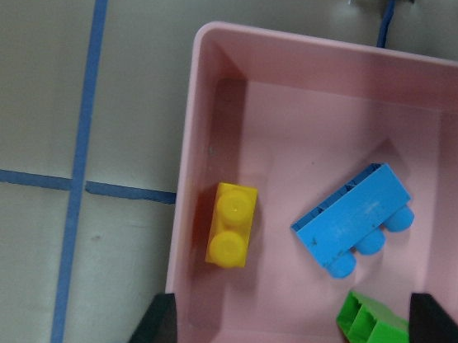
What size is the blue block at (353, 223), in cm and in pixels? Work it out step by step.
Physical span ≈ 9.3 cm
Endpoints: (313, 255), (402, 186)
Apparent span = √((402 − 313)² + (255 − 186)²) = 113 px
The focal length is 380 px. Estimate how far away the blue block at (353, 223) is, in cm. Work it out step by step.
Depth = focal length × physical span ÷ apparent span = 380 × 9.3 ÷ 113 = 31.3 cm
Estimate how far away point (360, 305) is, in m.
0.34
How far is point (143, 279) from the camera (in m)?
0.33
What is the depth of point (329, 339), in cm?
34.4
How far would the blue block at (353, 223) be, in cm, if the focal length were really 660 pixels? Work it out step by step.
Depth = focal length × physical span ÷ apparent span = 660 × 9.3 ÷ 113 = 54.3 cm
